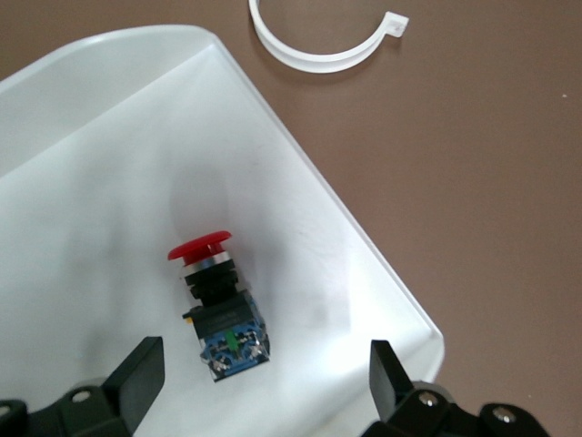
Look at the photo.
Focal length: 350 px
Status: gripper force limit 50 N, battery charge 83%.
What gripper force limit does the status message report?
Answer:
50 N
what is distance of the button at (214, 292) to the camera
Answer:
19.5 centimetres.
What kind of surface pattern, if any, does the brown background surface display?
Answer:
Plain, with no distinct pattern
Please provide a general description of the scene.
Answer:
A white container rests on a brown surface and holds an electrical push-button switch with a red mushroom-shaped head. A curved white object lies on the surface beyond the container. Two black gripper fingers are visible along the lower edge of the image.
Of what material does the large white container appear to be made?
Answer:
The container appears to be made of smooth, glossy plastic.
